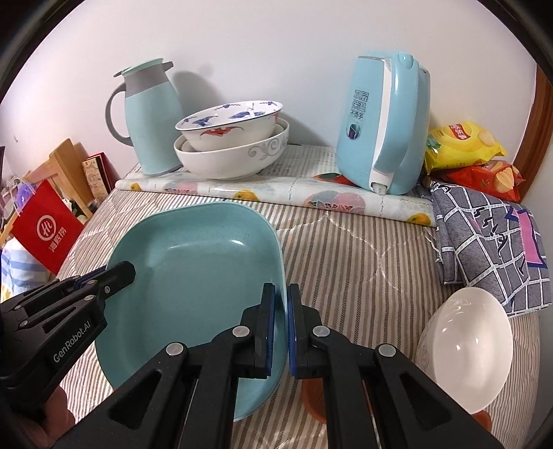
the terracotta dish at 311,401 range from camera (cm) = 12.9
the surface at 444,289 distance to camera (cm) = 19.9
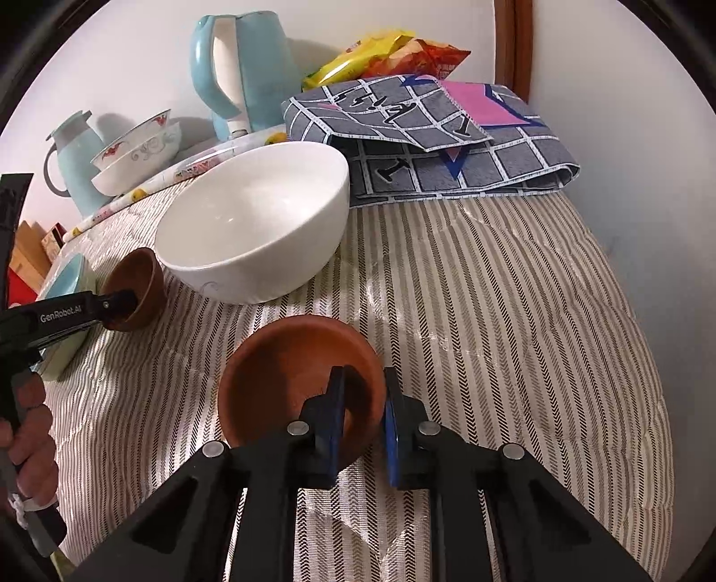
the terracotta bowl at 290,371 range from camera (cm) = 12.1
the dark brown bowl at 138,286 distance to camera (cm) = 17.6
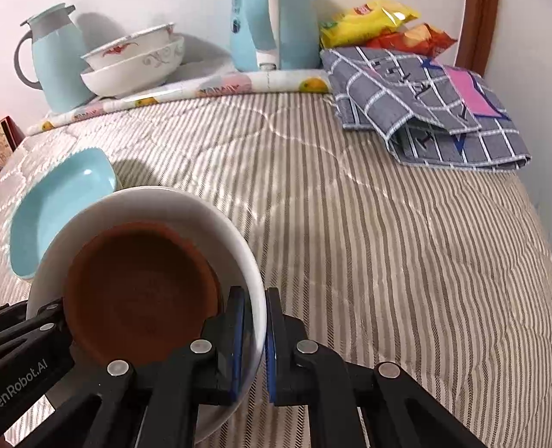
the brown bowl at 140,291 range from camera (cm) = 11.2
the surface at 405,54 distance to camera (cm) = 27.7
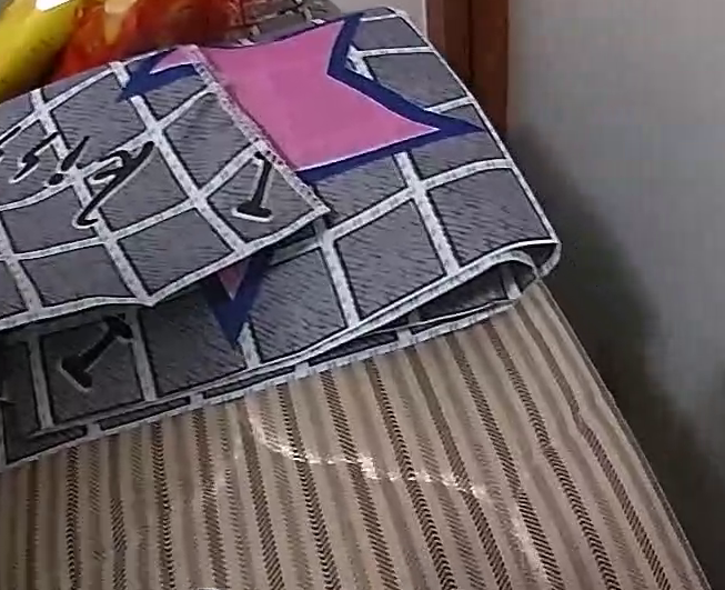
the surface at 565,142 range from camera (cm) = 46.2
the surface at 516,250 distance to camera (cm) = 22.9
